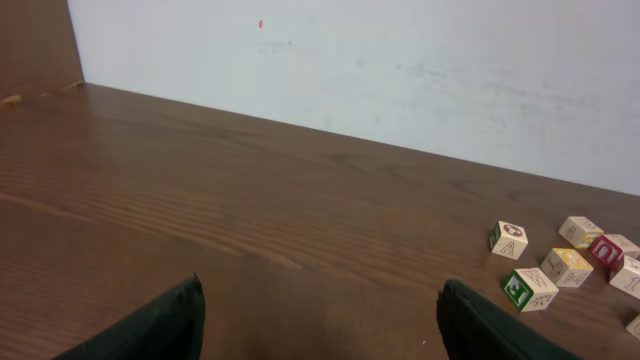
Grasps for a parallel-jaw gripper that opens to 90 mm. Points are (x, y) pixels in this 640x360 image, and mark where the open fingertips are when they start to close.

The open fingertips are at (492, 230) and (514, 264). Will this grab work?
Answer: Yes

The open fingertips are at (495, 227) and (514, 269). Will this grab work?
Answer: Yes

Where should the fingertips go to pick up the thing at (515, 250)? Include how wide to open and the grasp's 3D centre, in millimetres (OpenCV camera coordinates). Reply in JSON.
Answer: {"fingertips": [[482, 240], [525, 252]], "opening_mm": 52, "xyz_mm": [219, 79, 388]}

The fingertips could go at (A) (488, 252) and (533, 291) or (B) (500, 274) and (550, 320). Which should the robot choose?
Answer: B

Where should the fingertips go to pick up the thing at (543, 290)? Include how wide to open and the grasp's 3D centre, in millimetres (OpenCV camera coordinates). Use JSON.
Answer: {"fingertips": [[505, 273], [546, 321]], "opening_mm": 58, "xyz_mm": [205, 116, 325]}

